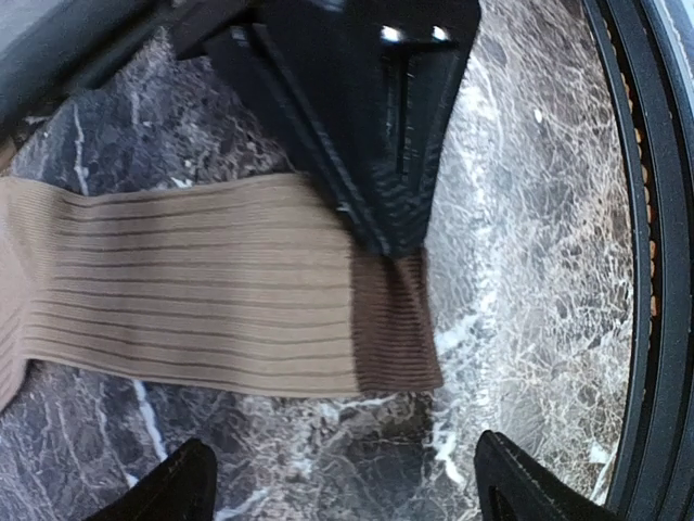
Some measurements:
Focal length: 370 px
Prompt: Find the left/right offset of the tan ribbed fabric sock seen at (234, 287) relative to the tips of the gripper. Give it in cm.
Response: 3.9cm to the left

Prompt: From the gripper's perspective, how far above or below its aim is the tan ribbed fabric sock seen at (234, 287)? Give it in cm.
Response: 2.7cm up

Prompt: Tell me how much farther the gripper must advance to line up with the tan ribbed fabric sock seen at (234, 287). Give it in cm.
Response: 5.1cm

